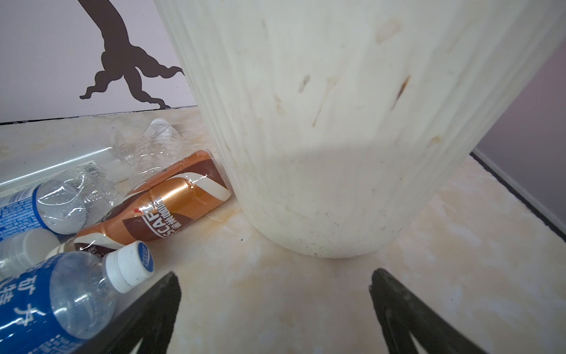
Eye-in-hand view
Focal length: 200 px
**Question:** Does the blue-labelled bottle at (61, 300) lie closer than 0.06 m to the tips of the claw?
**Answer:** nope

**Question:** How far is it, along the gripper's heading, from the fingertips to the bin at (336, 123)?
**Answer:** around 19 mm

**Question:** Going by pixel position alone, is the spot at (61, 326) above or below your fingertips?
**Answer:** below

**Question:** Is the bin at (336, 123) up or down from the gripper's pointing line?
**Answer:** up

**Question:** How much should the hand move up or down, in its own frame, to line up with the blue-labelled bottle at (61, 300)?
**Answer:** down 36 mm

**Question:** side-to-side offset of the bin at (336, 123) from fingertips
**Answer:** right 27 mm

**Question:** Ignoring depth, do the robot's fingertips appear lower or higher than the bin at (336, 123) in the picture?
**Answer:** lower

